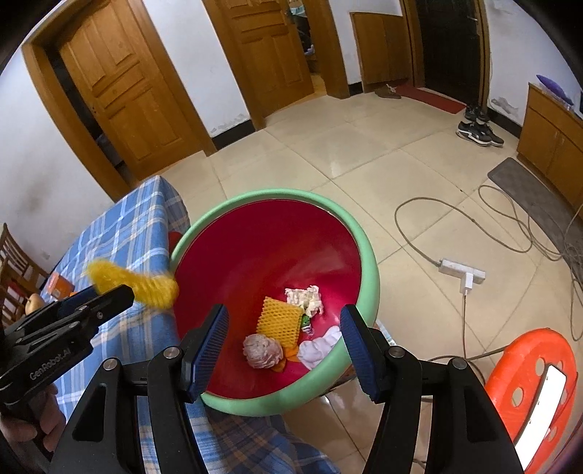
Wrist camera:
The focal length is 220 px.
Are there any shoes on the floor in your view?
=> Yes, near the wall.
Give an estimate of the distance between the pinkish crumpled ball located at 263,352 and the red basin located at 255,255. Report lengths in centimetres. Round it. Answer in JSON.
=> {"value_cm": 16}
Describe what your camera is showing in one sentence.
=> A black two-fingered gripper reaches toward a red basin with a green rim that holds several crumpled items, beside a blue checked cloth in a tiled room with wooden doors, a white power strip on the floor and an orange-red stool.
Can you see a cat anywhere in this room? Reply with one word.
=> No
